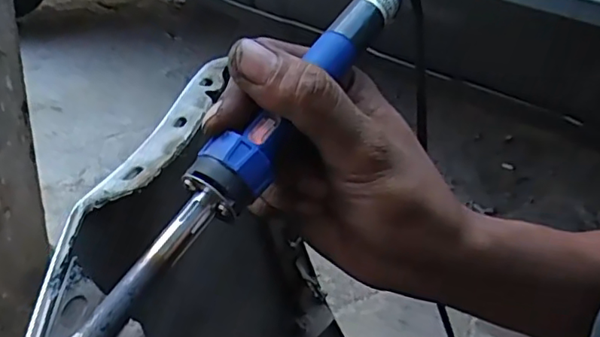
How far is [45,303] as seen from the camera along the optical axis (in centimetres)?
18.9

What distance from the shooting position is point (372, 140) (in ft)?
0.745

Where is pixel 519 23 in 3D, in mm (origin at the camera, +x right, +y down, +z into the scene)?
(240, -160, 655)

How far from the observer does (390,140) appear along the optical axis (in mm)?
236

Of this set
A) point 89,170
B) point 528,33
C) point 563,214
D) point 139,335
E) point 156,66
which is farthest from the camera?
point 156,66

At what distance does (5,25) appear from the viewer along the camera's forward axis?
430 mm

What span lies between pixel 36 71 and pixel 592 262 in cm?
122.5

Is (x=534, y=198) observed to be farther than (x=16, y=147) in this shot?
Yes

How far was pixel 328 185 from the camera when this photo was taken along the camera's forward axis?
0.240 m

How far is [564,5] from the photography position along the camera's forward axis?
616 millimetres

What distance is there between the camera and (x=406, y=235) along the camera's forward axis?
0.784 ft

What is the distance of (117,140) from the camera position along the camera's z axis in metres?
1.007

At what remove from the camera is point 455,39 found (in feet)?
2.342

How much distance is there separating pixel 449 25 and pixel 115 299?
2.006 ft

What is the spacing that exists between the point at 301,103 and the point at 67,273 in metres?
0.105

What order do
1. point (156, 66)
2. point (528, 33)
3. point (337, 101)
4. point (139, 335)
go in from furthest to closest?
point (156, 66) > point (528, 33) > point (337, 101) > point (139, 335)

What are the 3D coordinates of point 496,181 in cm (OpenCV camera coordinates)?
(38.9, 2.7, 116.9)

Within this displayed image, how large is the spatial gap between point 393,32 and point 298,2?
1.952 ft

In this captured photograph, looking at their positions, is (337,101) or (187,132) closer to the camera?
(337,101)

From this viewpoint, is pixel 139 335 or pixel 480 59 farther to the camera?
pixel 480 59

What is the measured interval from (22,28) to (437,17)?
45.27 inches

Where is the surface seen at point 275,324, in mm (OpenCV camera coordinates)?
(-21, 135, 485)

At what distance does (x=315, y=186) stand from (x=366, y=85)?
0.171ft
